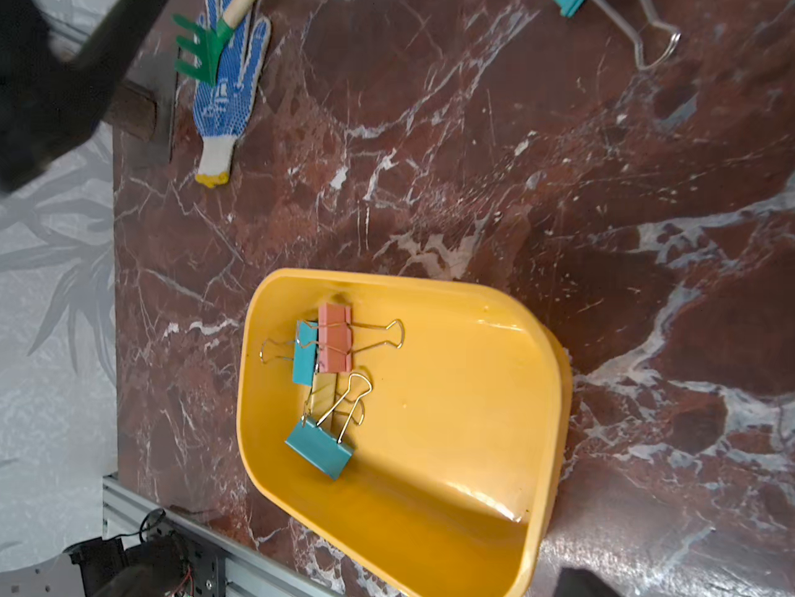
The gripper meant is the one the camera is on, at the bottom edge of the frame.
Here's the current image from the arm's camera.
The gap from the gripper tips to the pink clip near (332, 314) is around 250 mm.
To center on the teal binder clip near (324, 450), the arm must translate left.
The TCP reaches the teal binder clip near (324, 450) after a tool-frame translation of 26 mm to the left, 133 mm down and 204 mm forward.
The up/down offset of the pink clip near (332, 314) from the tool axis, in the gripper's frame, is 40 mm down.
